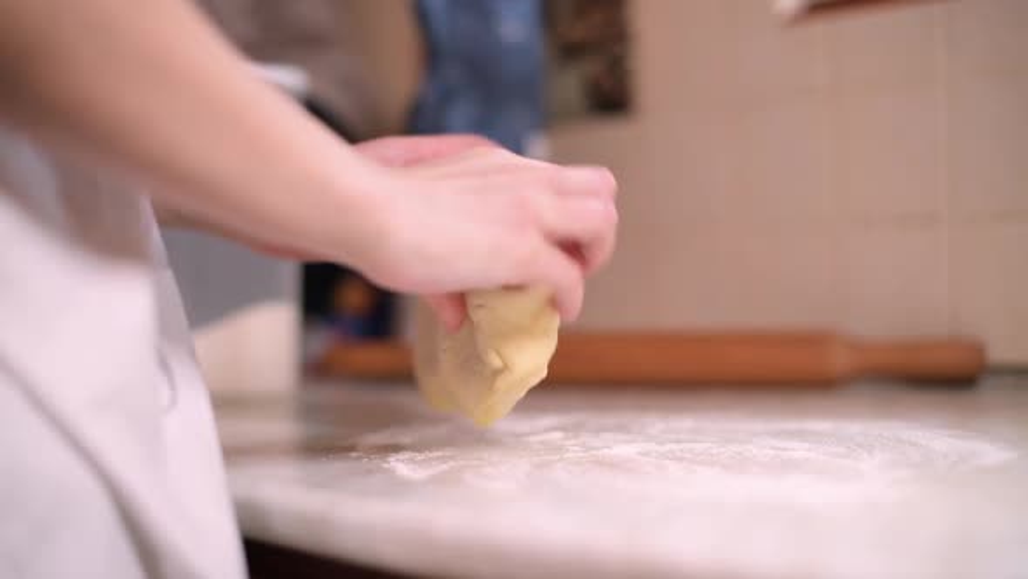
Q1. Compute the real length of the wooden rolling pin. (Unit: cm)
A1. 43.9 cm

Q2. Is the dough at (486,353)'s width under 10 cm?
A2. yes

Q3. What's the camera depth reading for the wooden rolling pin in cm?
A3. 95.3 cm

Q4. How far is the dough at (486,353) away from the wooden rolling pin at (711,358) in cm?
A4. 33.6 cm

